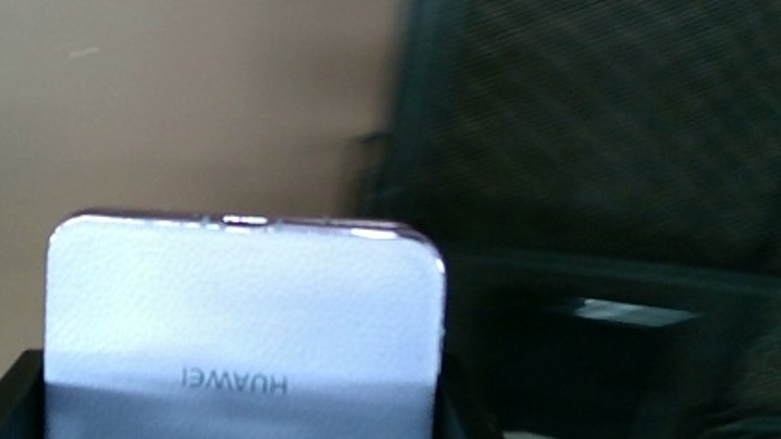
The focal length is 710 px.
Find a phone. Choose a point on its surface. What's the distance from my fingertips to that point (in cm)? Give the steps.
Where the fingertips would meet: at (248, 377), depth ≈ 16.4 cm
Phone: at (243, 364), depth ≈ 13.2 cm
Ahead = object depth - fingertip depth = 13.2 - 16.4 = -3.2 cm
Right of the fingertips ≈ 0.1 cm
Down from the fingertips ≈ -1.4 cm
Distance = √(ahead² + right² + down²) = √((-3.2)² + 0.1² + (-1.4)²) = 3.5 cm
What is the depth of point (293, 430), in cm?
13.2
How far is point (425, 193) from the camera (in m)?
0.401
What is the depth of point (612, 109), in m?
0.393
